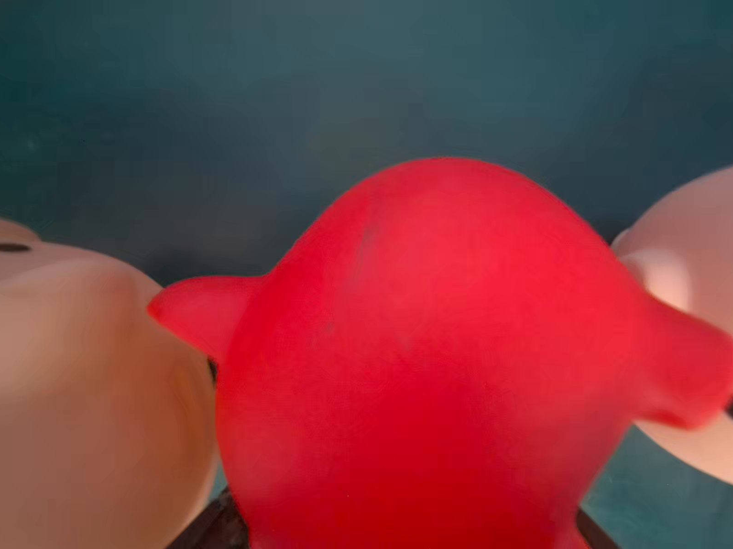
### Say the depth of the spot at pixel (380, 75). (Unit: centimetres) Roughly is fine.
about 15 centimetres

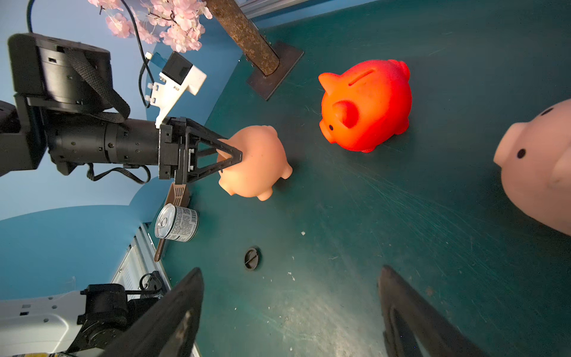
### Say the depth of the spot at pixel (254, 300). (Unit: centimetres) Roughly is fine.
about 33 centimetres

